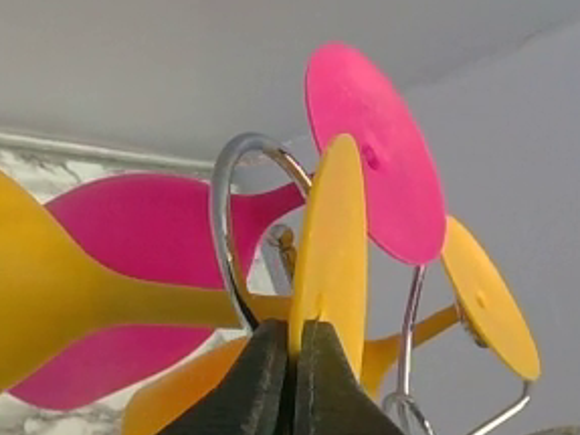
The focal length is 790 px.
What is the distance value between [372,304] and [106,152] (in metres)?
0.395

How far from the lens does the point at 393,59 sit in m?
0.809

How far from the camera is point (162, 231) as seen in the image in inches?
10.78

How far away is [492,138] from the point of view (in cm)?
93.8

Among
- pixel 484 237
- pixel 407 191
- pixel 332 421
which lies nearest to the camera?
pixel 332 421

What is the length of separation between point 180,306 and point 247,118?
717 mm

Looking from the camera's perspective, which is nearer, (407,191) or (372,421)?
(372,421)

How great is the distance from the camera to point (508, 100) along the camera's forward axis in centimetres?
93.0

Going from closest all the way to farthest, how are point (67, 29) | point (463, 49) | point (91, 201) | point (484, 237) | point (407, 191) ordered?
point (407, 191) < point (91, 201) < point (67, 29) < point (463, 49) < point (484, 237)

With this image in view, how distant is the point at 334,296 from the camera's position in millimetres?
161

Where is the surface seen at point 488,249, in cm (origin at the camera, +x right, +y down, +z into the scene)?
(23.8, 3.9, 93.8)

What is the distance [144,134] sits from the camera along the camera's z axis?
79.2cm

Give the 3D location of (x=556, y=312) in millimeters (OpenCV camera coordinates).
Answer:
(312, 111, 907)

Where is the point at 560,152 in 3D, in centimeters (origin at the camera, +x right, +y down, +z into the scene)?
(31.5, -7.5, 90.5)

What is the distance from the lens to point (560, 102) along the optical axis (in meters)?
0.905

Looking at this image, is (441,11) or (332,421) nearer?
(332,421)

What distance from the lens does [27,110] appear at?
0.636 metres

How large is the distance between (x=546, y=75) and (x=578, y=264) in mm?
222

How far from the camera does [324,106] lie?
0.758 ft

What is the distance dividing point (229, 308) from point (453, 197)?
830 mm

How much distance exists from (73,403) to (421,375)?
725mm

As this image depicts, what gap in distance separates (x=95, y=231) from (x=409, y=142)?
0.363 feet

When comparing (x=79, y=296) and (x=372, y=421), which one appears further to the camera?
(x=79, y=296)
